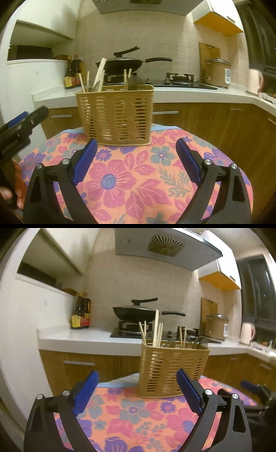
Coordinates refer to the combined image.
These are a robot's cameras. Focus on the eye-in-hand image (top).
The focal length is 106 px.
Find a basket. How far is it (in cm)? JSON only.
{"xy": [115, 115], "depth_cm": 23.4}
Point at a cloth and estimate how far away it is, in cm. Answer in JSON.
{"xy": [131, 181], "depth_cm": 16.9}
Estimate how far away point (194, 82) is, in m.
0.64
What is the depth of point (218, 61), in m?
0.58
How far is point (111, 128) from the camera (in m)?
0.25
